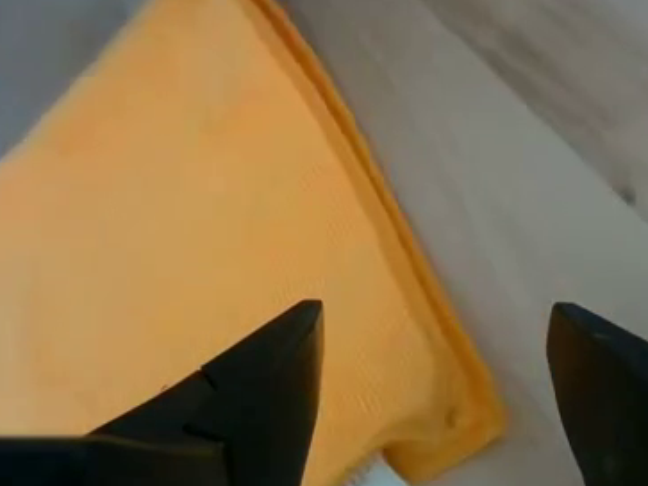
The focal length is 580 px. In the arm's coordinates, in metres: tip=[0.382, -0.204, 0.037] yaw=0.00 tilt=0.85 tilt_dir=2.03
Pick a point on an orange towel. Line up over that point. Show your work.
Orange towel: at (188, 208)
Where the gripper would land: (504, 364)
Error right in the image ≈ -0.109 m
Error up in the image ≈ 0.064 m
Image right, in the arm's axes = (cos(yaw), sin(yaw)) = (cos(0.00), sin(0.00)) = (1.000, 0.000)
Image up, in the arm's axes = (-sin(yaw), cos(yaw)) = (0.000, 1.000)
Move = error right · image right + error up · image up = -0.109 · (1.000, 0.000) + 0.064 · (0.000, 1.000) = (-0.109, 0.064) m
Target = tip + move = (0.382, -0.204) + (-0.109, 0.064) = (0.273, -0.140) m
Distance to move = √((-0.109)² + 0.064²) = 0.126 m
Lined up before the move (within 0.02 m)? 0.126 ≥ 0.02, so no
